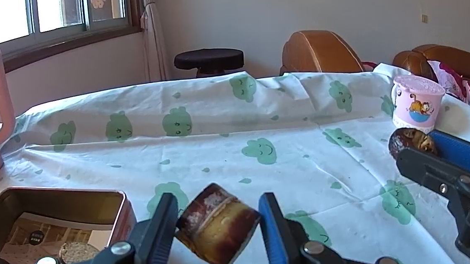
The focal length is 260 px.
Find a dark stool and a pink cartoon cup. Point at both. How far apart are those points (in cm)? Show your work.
Dark stool: pixel (212, 61), depth: about 196.0 cm
Pink cartoon cup: pixel (415, 95), depth: about 31.1 cm
Difference in the image plane: about 63.1 cm
Depth difference = 196.0 - 31.1 = 164.9 cm
Straight-line distance = sqrt(difference in the image plane^2 + depth difference^2) = sqrt(63.1^2 + 164.9^2) = 176.6 cm
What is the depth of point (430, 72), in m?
1.648
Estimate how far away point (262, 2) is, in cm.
214.0
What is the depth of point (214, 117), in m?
0.380
